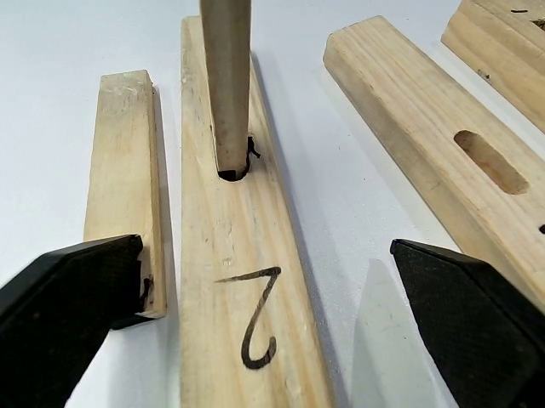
The front-to-back separation from the crossbar at pixel (228, 76) back to pixel (382, 142) is 2.7 inches.
The front-to-back separation from pixel (348, 386) back to pixel (274, 65) is 3.4 inches.
The front-to-back separation from pixel (379, 354) back to pixel (369, 184) is 1.3 inches.
The z-distance from the camera to pixel (151, 286) is 3.5 inches.
